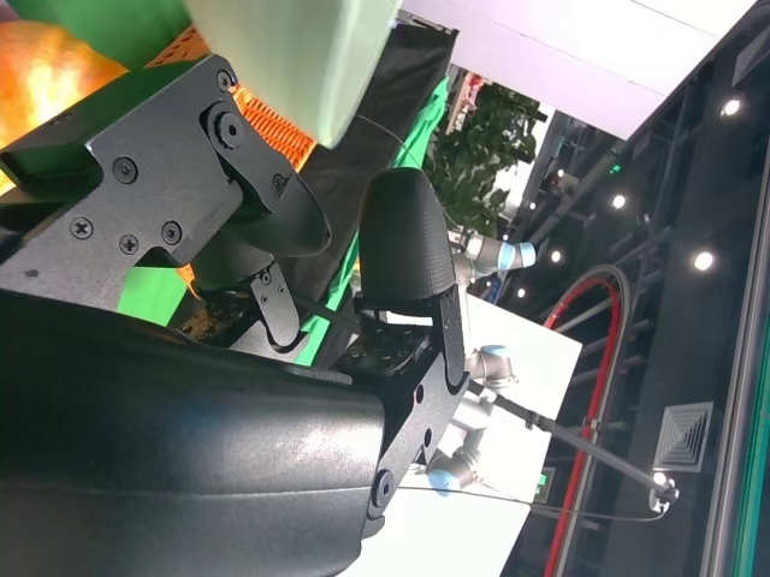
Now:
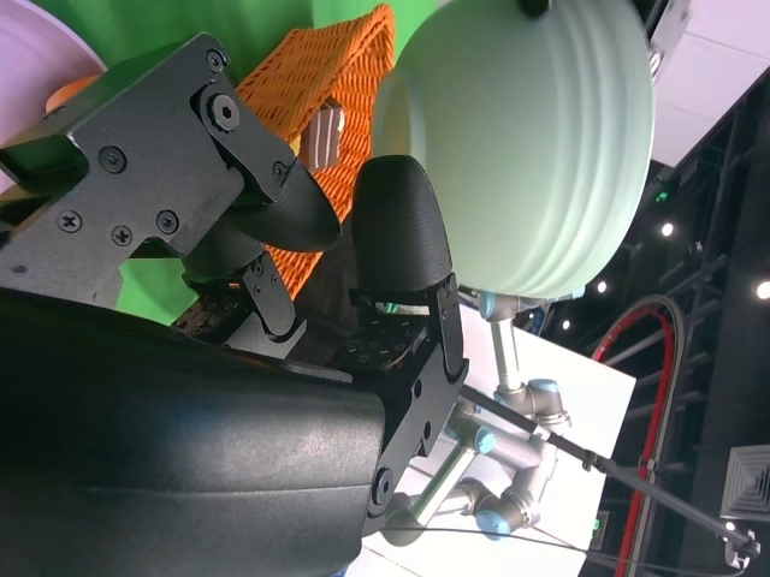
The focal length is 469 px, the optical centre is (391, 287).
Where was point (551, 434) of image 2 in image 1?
[498, 396]
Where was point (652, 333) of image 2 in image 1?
[601, 302]
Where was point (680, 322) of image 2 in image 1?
[626, 291]
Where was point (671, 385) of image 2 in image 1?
[616, 350]
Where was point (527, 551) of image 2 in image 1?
[475, 505]
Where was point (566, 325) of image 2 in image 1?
[521, 293]
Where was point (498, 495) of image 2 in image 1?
[450, 455]
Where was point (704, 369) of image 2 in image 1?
[646, 335]
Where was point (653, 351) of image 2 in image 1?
[601, 319]
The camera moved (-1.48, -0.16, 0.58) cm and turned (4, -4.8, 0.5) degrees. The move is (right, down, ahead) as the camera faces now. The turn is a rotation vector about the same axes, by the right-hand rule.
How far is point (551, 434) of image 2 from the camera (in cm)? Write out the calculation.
Match in image 1: (498, 396)
Lens distortion: small
With the camera's turn undone = (498, 396) rotated by (-4, 4.8, -0.5) degrees = (544, 433)
Shift in x = 544 - 551 = -7 px, too small to triangulate
Estimated depth: about 94.4 cm
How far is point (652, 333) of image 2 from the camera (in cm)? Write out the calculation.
Match in image 1: (601, 302)
Lens distortion: small
With the camera's turn undone = (601, 302) rotated by (-4, 4.8, -0.5) degrees = (652, 334)
Shift in y = 334 - 333 = 1 px, too small to triangulate
Estimated depth: about 487.0 cm
